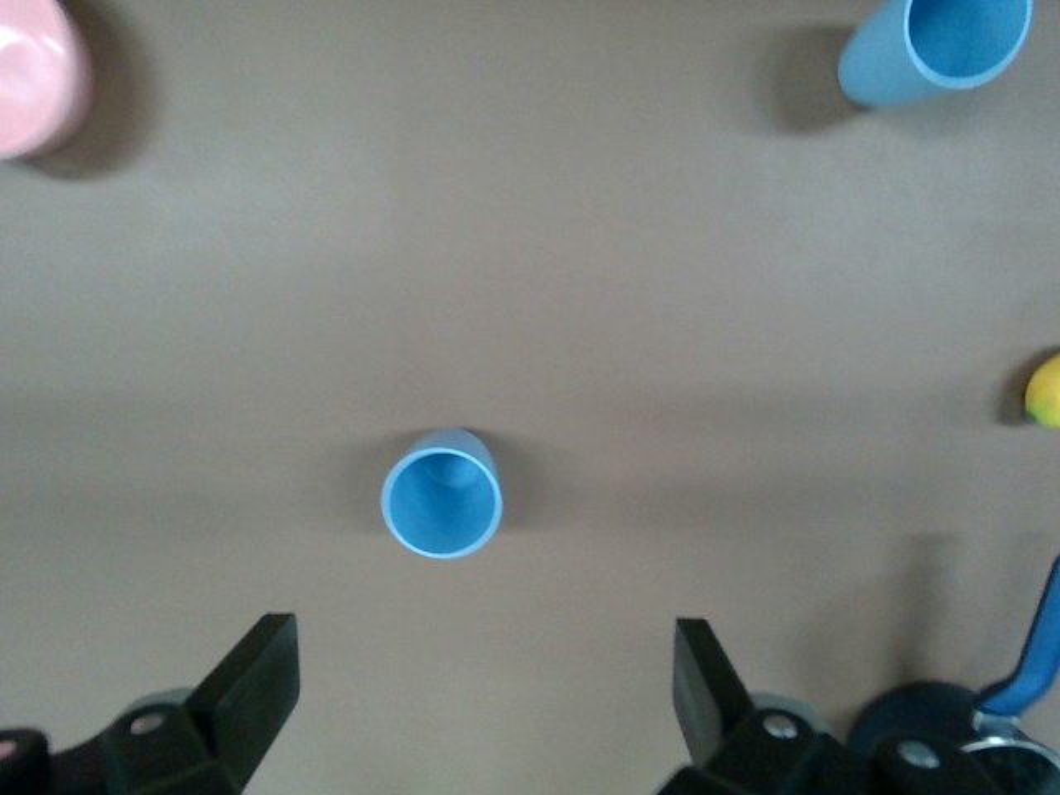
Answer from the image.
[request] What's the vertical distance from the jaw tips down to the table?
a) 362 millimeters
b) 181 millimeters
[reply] a
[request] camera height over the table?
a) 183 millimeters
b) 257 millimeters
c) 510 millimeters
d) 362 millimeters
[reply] c
